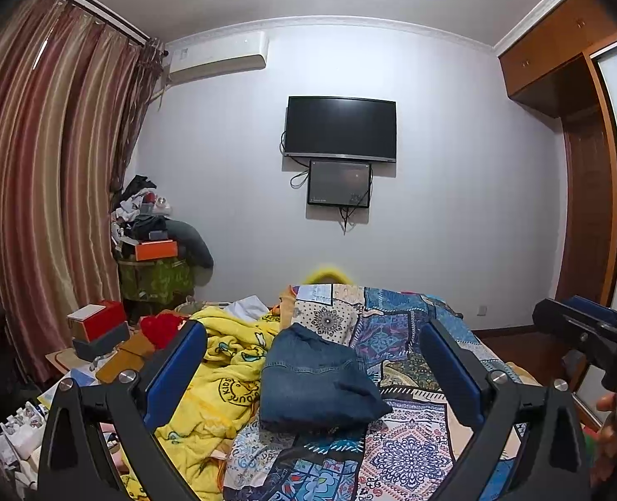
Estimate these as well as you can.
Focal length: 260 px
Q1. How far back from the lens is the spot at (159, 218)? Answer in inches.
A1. Estimated at 55.8 inches.

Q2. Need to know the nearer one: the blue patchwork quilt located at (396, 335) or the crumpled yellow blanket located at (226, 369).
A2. It's the crumpled yellow blanket.

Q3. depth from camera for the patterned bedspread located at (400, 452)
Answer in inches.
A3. Approximately 12.7 inches.

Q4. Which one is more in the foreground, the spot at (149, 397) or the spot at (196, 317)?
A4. The spot at (149, 397) sits closer.

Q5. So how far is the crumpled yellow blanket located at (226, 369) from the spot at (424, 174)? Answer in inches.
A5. Estimated: 63.9 inches.

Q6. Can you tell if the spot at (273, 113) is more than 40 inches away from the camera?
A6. Yes.

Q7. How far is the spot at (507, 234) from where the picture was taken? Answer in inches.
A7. 61.2 inches from the camera.

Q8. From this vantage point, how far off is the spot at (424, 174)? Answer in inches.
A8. It's roughly 61.5 inches from the lens.

